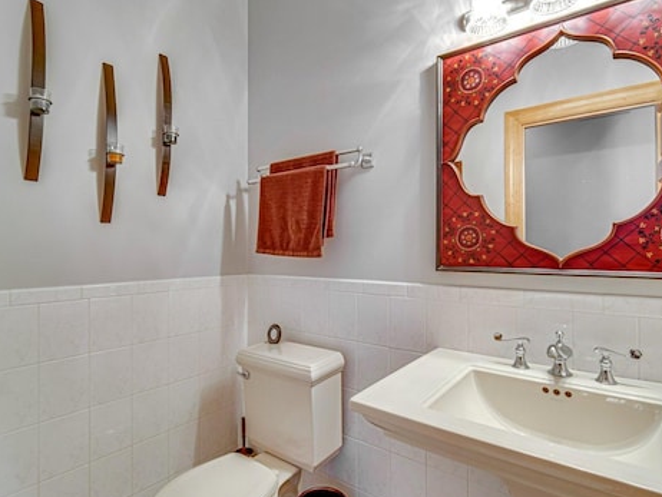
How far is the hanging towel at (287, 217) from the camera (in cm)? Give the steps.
Endpoints: (291, 170), (291, 257)
Real size ≈ 36.8 cm
Size in the image = 257 - 170 = 87 px
Focal length ≈ 370 px
Depth = focal length * real size / size in the image = 370 * 36.8 / 87 = 156.5 cm
